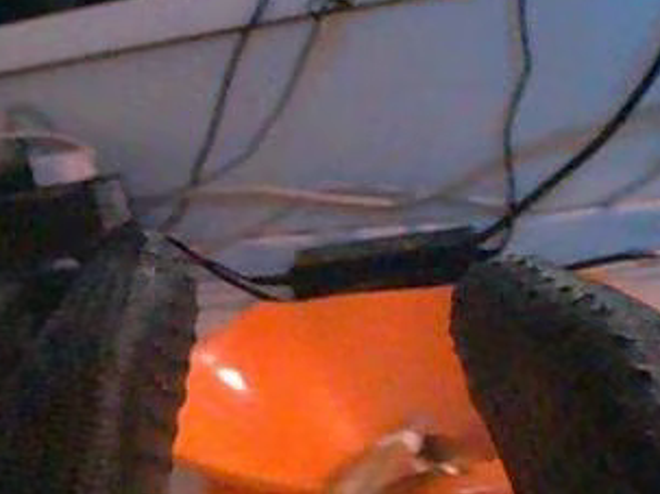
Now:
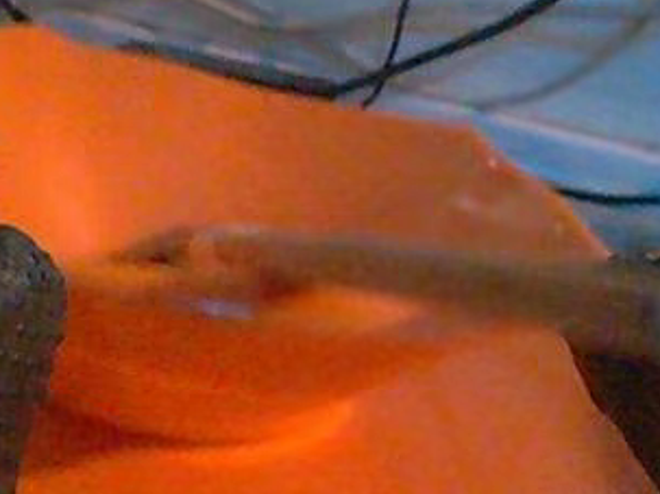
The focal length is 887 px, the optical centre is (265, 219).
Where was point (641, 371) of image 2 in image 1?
on the gripper
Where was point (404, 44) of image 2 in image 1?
[520, 180]
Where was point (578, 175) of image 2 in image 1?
out of view
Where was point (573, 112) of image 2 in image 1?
out of view
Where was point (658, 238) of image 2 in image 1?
out of view
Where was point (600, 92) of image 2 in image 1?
out of view
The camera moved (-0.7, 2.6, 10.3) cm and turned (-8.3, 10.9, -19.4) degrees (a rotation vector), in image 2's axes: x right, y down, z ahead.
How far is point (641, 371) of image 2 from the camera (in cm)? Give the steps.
Match in image 1: it moves with the camera, so can't triangulate
Depth ~ 8.9 cm
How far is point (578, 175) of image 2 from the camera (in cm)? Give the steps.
Match in image 1: out of view, so can't triangulate
Depth ~ 50.1 cm
